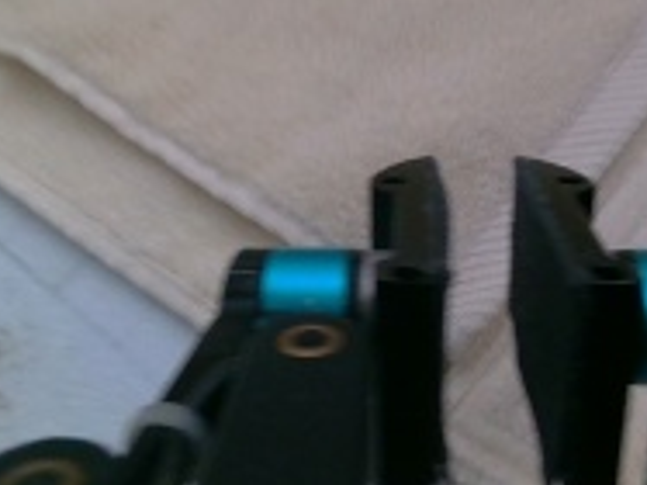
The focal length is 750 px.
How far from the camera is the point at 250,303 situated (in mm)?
83

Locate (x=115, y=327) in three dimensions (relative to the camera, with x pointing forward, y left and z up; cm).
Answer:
(18.8, 4.9, -2.0)

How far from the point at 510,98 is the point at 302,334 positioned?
0.469 ft

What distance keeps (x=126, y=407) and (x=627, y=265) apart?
0.132 m

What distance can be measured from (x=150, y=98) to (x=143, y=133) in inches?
0.46

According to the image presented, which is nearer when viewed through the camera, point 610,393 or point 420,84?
point 610,393

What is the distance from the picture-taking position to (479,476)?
15.7 centimetres

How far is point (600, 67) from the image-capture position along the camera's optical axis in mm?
199

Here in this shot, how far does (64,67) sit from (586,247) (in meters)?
0.188

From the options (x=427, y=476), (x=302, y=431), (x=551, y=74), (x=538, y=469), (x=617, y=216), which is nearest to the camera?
(x=302, y=431)

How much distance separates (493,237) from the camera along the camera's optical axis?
0.595ft

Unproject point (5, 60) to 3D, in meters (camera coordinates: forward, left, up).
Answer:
(0.236, 0.096, 0.056)

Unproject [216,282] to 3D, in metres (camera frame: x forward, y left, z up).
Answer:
(0.189, 0.026, -0.009)

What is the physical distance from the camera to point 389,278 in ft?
0.259

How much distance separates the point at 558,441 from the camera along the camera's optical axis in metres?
0.082

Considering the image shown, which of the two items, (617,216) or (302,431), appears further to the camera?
(617,216)

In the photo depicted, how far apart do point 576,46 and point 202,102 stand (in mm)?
107

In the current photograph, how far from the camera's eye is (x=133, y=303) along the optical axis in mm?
191

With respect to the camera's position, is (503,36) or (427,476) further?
(503,36)

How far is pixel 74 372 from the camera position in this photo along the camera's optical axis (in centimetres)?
18.5

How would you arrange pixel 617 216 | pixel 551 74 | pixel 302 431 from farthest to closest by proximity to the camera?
pixel 551 74 > pixel 617 216 > pixel 302 431

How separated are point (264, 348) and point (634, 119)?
15.3 cm

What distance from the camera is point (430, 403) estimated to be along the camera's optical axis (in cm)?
8.3
